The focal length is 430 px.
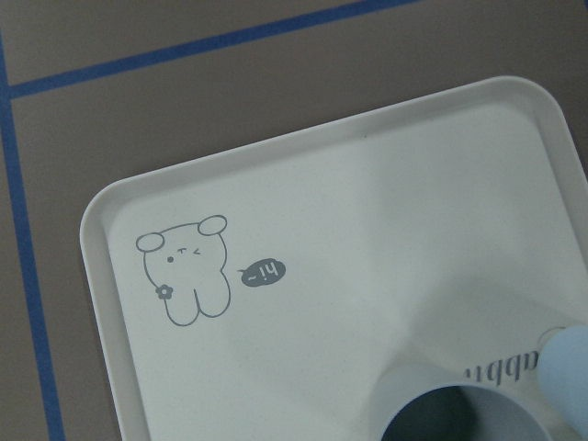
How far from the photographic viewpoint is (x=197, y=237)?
0.897 ft

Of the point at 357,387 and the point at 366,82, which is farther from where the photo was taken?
the point at 366,82

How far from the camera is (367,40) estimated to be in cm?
28.3

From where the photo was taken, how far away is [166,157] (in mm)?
281

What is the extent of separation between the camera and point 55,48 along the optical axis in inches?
11.52

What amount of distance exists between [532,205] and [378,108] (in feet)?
0.37

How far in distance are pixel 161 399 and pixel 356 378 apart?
121 millimetres

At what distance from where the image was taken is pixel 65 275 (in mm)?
276

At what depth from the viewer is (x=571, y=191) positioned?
26.4cm

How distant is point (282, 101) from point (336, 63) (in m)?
0.04

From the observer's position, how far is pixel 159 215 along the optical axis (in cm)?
27.6

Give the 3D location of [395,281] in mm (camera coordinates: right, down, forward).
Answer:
(63, 36, 266)

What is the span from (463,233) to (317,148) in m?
0.11

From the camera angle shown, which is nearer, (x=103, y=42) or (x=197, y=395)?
(x=197, y=395)

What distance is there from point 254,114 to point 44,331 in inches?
7.65

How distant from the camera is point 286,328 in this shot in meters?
0.27

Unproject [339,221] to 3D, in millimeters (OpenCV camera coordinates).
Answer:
(28, -1, 271)

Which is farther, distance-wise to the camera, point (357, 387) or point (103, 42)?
point (103, 42)

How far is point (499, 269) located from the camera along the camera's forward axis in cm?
26.4

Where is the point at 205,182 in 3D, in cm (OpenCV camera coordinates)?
(-5.8, -2.6, 27.7)
